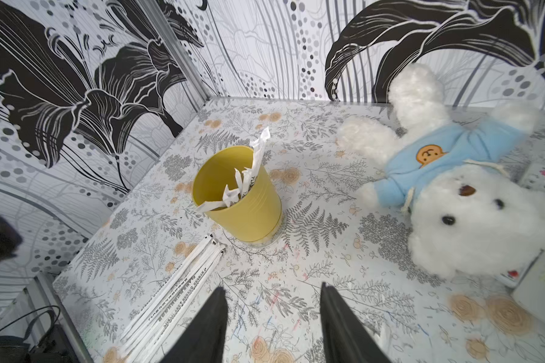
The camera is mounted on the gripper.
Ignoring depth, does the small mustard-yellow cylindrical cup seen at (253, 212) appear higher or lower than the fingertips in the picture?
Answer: higher
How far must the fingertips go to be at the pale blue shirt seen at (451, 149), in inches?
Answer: 12.0
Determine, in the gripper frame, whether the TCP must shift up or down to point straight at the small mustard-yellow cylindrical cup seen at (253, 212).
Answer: down
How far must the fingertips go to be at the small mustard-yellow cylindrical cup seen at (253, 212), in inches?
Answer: 8.0
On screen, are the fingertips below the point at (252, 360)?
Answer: no
